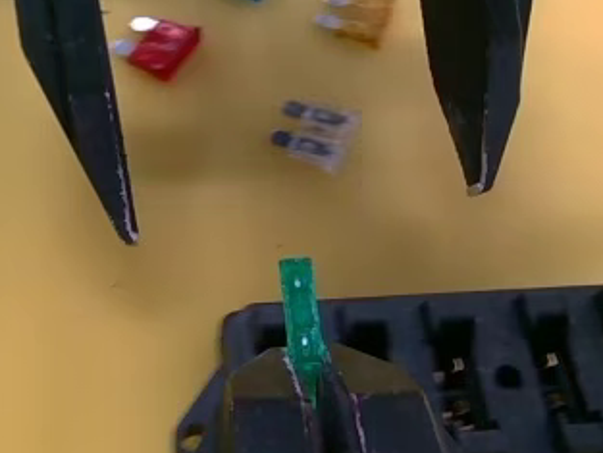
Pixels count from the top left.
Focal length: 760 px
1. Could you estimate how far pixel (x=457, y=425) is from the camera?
12.8 centimetres
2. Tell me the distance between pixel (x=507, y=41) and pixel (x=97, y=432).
11.2 centimetres
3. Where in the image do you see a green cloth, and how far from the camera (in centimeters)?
I don't see the green cloth anywhere in the frame.
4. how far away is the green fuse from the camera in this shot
10.8 centimetres
